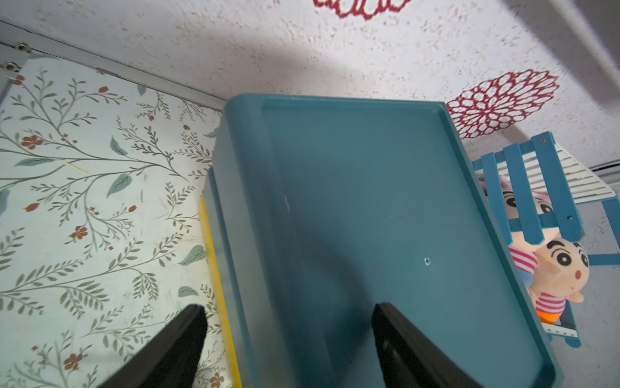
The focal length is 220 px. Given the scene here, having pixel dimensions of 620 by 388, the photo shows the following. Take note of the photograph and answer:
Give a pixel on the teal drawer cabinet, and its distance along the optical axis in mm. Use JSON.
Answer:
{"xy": [369, 218], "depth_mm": 120}

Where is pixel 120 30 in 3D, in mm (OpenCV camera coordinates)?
(-223, -194, 277)

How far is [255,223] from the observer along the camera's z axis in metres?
0.094

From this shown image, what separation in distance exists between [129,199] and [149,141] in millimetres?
76

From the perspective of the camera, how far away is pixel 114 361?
0.699 ft

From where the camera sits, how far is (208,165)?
1.007ft

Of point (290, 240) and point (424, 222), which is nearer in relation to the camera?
point (290, 240)

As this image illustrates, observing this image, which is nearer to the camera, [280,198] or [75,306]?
[280,198]

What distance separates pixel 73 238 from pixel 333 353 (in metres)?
0.282

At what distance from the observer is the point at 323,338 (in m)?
0.088

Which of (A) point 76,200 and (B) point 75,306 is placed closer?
(B) point 75,306

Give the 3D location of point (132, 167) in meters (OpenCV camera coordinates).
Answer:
(-0.199, -0.028, 0.268)

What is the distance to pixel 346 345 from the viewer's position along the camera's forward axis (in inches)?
3.69

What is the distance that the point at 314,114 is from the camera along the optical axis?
124 mm

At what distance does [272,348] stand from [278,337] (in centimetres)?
1.4

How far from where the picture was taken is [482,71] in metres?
0.326

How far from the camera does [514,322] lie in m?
0.148

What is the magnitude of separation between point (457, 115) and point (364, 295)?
0.448 meters
